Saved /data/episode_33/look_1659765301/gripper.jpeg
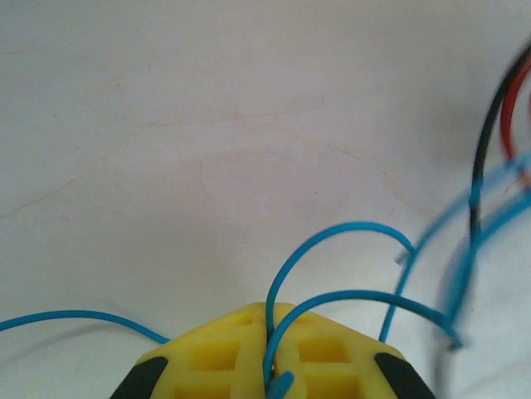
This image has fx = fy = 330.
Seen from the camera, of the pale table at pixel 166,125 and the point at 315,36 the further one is the point at 315,36.
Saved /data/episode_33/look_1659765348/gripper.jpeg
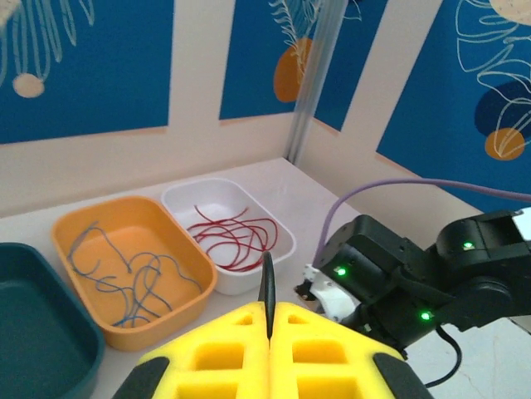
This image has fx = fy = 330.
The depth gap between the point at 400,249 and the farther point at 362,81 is 0.491 m.
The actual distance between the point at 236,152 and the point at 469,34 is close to 0.546 m.
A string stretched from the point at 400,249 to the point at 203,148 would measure 0.566 m.
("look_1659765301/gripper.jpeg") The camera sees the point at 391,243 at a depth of 0.123 m.
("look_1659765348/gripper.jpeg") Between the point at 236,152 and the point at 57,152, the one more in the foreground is the point at 57,152.
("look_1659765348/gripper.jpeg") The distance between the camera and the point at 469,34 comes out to 0.603 m.
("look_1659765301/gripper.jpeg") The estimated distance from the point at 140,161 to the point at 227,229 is 0.035 m.
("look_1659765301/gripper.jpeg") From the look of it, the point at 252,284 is 0.107 m from the camera.
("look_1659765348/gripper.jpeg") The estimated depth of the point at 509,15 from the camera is 0.557 m.
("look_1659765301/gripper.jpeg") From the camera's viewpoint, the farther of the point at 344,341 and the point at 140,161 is the point at 140,161.
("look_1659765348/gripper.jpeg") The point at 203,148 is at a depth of 0.761 m.
